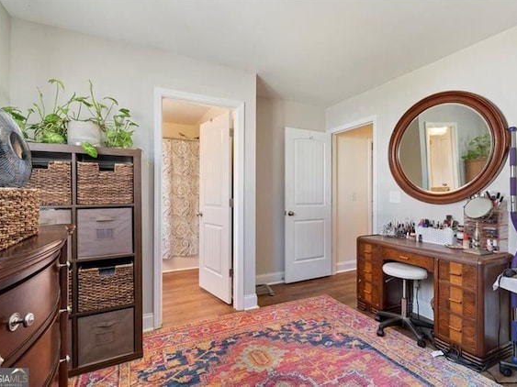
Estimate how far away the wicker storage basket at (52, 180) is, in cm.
182.7
